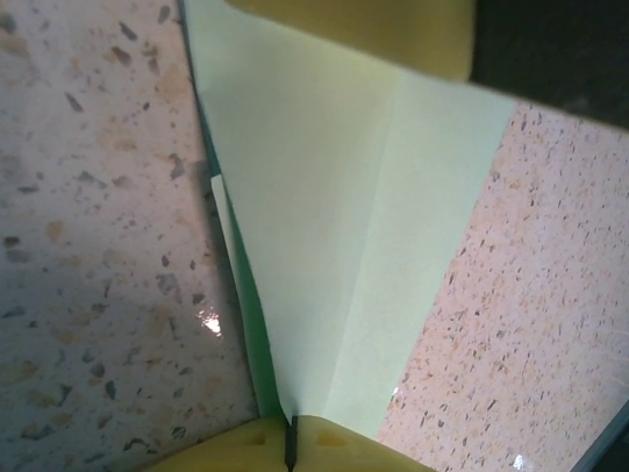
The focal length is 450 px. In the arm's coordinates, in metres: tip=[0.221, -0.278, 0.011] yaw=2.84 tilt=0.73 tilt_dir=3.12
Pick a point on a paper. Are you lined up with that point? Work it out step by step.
Paper: at (354, 157)
Spot straight below the gripper: (282, 432)
Offset right in the picture ≈ 0.017 m
Offset up in the picture ≈ 0.056 m
Picture right, in the arm's axes = (cos(yaw), sin(yaw)) = (cos(2.84), sin(2.84)) = (-0.955, 0.297)
Picture up, in the arm's axes = (-sin(yaw), cos(yaw)) = (-0.297, -0.955)
Move = offset right × picture right + offset up × picture up = 0.017 × (-0.955, 0.297) + 0.056 × (-0.297, -0.955) = (-0.033, -0.048) m
New position = tip + move = (0.221, -0.278) + (-0.033, -0.048) = (0.188, -0.326) m
Distance to move = √((-0.033)² + (-0.048)²) = 0.058 m
Lined up (within 0.02 m)? 0.058 ≥ 0.02, so no
